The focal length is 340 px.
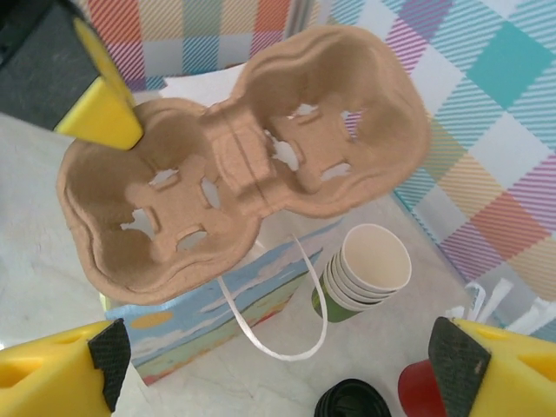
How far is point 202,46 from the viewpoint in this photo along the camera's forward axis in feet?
2.559

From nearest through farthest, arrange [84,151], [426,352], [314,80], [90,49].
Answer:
[90,49] → [84,151] → [314,80] → [426,352]

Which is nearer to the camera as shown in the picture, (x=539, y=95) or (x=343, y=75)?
(x=343, y=75)

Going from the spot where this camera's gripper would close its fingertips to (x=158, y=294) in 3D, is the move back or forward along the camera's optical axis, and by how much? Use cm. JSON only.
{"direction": "forward", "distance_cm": 8.5}

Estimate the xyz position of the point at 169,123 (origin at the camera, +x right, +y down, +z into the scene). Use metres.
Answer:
(-0.060, -0.050, 0.197)

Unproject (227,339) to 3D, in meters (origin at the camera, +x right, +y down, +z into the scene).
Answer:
(-0.063, 0.174, 0.456)

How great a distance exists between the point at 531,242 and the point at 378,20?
18.87 inches

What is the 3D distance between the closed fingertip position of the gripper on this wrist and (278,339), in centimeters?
43.1

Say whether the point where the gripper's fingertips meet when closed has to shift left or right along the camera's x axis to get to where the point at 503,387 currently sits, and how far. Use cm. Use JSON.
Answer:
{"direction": "right", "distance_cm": 4.3}

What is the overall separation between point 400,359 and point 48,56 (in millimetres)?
555

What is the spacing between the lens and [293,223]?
0.944ft

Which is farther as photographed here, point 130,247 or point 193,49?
point 193,49

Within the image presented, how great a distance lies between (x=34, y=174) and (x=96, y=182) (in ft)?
1.535

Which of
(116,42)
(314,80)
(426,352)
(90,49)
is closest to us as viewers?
(90,49)

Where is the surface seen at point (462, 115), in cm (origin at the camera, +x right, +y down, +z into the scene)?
(31.4, -15.6, 56.4)

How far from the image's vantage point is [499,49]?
490mm

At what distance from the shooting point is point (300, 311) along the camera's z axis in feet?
1.726

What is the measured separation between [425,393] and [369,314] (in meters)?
0.139

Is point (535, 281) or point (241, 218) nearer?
point (241, 218)

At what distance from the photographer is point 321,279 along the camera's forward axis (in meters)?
0.475

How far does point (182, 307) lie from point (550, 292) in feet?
1.856

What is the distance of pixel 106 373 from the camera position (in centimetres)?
8.4

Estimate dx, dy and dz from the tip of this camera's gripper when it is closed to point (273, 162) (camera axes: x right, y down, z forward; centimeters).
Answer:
(-0.2, -6.2, 10.3)

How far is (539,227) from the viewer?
51.1cm

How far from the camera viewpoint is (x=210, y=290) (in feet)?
0.842

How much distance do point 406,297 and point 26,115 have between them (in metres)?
0.577

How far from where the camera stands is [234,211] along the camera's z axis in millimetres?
201
